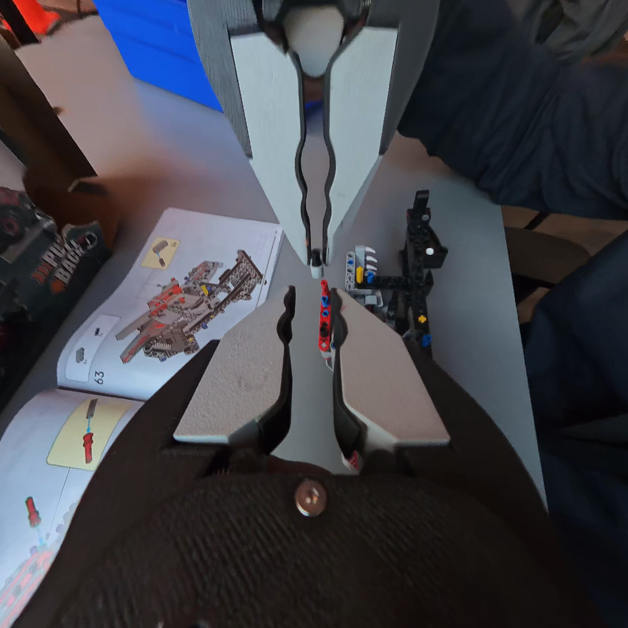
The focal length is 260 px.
Query: Does the grey table at (x=153, y=142) appear closer to the camera than the grey connector at (x=316, y=270) in this picture? Yes or no?
Result: No.
Query: Does the dark set box at (x=41, y=265) appear closer to the camera than the blue bin at (x=159, y=44) in this picture? Yes or no?
Result: Yes.
Query: Does the point at (x=369, y=88) appear closer to the camera than the point at (x=518, y=392) in this picture? Yes or no?
Result: Yes.
Query: Does the point at (x=593, y=368) appear closer to the camera than the point at (x=263, y=122) in this picture? Yes or no?
Result: No.
Query: Does the point at (x=183, y=0) appear closer to the camera than the open instruction booklet at (x=170, y=305) in this picture? Yes or no?
Result: No.
Query: Does the point at (x=107, y=427) appear closer to the camera than the point at (x=594, y=498) in this picture? Yes or no?
Result: Yes.
Query: how far is it the point at (x=594, y=498) to the dark set box at (x=41, y=265)
Result: Approx. 0.431m.
